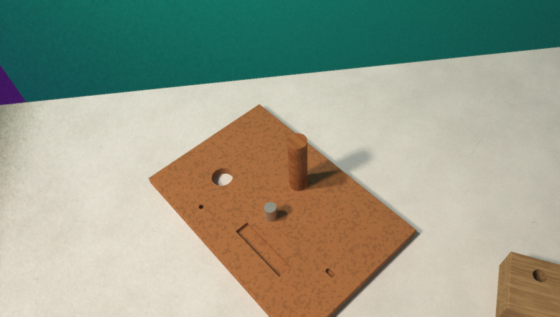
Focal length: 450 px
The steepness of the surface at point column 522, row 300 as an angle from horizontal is 0°.
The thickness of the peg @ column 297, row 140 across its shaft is 1.6 cm.
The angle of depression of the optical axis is 53°.
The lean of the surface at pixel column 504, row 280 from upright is 0°.
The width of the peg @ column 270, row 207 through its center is 1.0 cm.
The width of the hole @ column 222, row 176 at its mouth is 1.9 cm.
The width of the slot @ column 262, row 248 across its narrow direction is 1.2 cm.
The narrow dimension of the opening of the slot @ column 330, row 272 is 0.4 cm.
